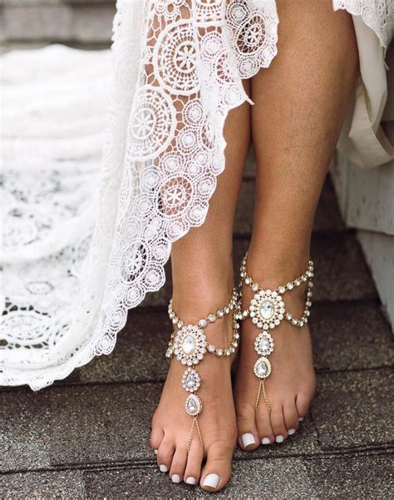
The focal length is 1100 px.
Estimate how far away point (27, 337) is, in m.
1.27
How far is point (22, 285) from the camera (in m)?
1.36
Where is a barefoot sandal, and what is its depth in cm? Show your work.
Position in the image: (195, 353)
Edges: (187, 448), (233, 289)
Span in the image = sqrt((233 - 187)**2 + (448 - 289)**2) = 166 px
Real span ~ 17.5 cm
Depth = focal length * real span / span in the image = 1100 * 17.5 / 166 = 116.0 cm
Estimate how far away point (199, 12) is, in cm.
108.4
